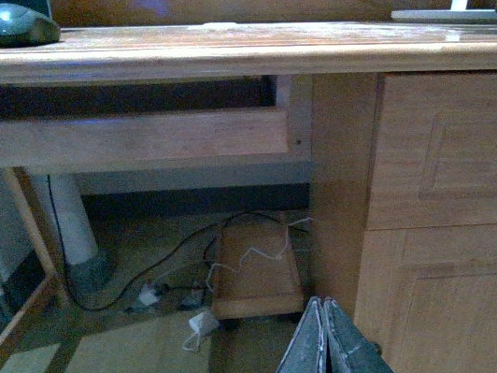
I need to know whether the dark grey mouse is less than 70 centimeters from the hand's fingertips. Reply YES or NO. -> YES
